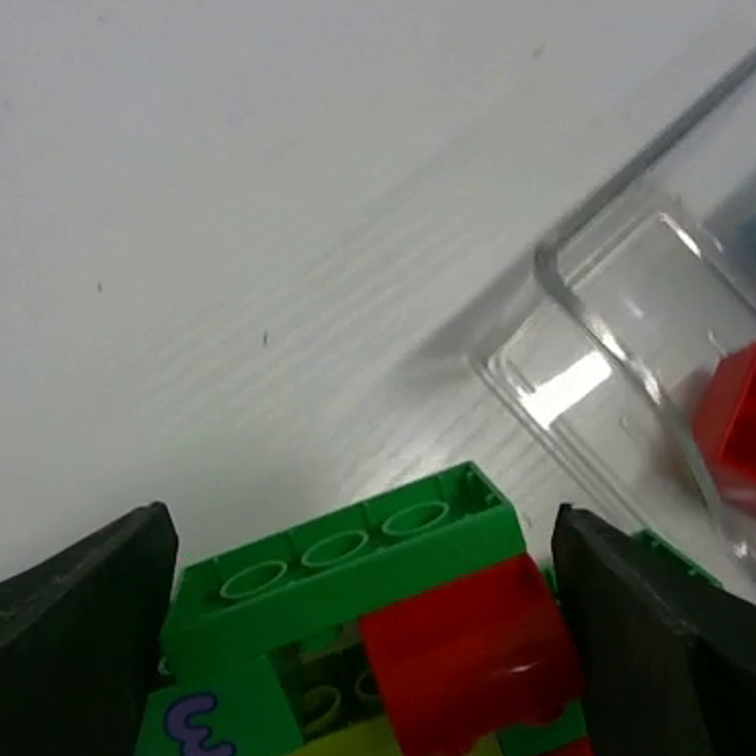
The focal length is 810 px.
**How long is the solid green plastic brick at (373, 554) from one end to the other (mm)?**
Approx. 57 millimetres.

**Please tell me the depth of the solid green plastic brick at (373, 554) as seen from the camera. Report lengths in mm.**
Approx. 124 millimetres.

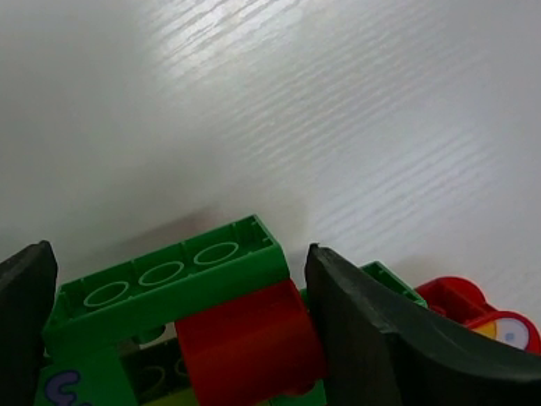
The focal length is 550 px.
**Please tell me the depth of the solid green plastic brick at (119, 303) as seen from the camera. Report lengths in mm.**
Approx. 131 millimetres.

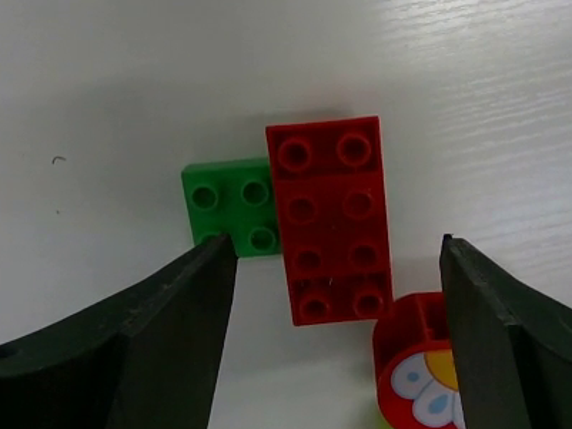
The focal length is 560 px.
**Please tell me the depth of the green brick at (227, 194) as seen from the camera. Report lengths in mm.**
Approx. 178 millimetres.

